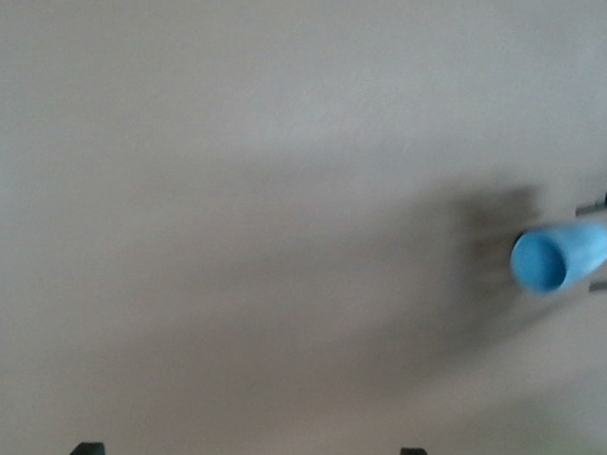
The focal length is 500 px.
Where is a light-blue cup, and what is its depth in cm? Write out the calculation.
Position in the image: (553, 256)
Edges: (558, 225), (568, 286)
Apparent span = sqrt((568 - 558)^2 + (286 - 225)^2) = 62 px
Real span ≈ 6.9 cm
Distance from the camera = focal length * real span / apparent span = 500 * 6.9 / 62 = 55.6 cm
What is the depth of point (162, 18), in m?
0.439
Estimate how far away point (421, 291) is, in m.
0.601
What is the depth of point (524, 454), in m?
0.729
